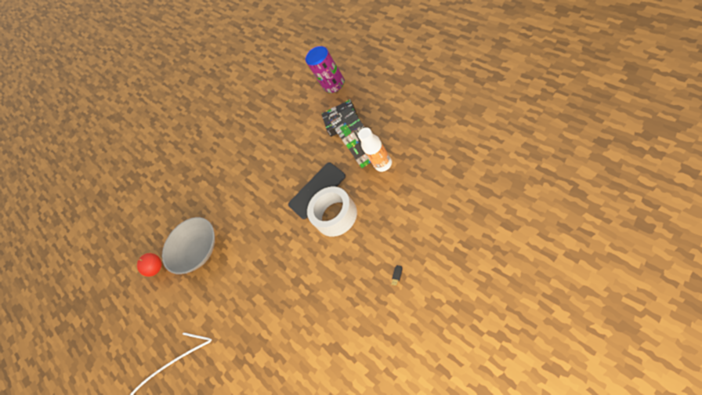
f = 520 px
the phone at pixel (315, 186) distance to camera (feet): 4.3
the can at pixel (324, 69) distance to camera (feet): 4.5
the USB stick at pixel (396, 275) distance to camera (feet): 3.6
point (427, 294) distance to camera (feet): 3.5
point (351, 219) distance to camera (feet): 4.0
